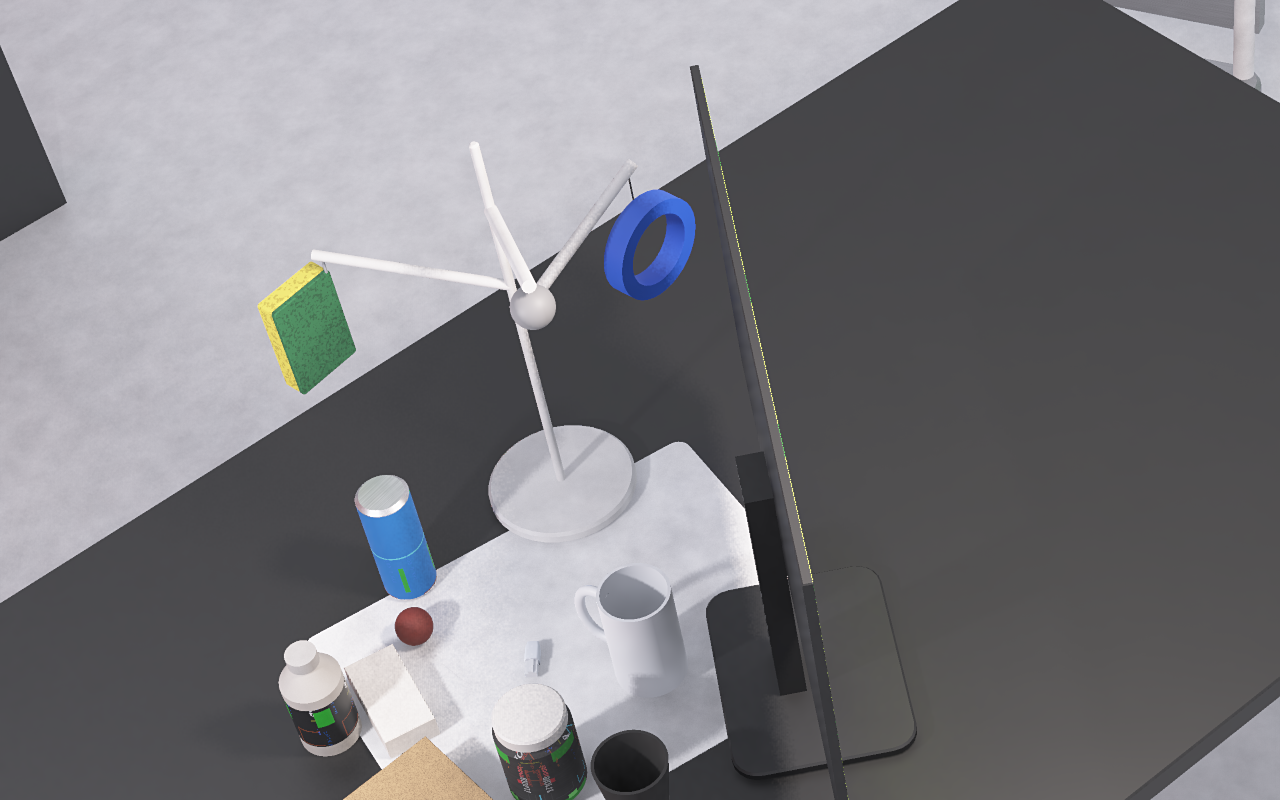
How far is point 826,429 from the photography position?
100.66 inches

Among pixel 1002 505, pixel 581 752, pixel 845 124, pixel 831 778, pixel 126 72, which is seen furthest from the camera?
pixel 126 72

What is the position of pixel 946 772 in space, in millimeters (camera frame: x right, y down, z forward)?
(273, 332, 2249)

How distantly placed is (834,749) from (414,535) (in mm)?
633

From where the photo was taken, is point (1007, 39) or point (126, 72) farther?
point (126, 72)

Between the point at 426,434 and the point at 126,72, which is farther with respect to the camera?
the point at 126,72

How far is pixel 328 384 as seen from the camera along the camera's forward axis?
391.7 cm

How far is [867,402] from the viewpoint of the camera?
2.574 metres

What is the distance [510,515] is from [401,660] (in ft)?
0.672

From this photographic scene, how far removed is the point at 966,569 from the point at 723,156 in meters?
0.675

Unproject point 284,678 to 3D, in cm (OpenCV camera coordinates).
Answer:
(-32.6, 25.5, 231.8)

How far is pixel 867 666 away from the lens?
7.646 ft

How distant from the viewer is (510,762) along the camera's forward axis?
2238mm

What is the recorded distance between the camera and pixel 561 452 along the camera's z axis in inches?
101.22

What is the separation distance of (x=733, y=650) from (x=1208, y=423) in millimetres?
530

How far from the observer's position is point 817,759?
226.8 centimetres

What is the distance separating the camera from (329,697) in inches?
91.09
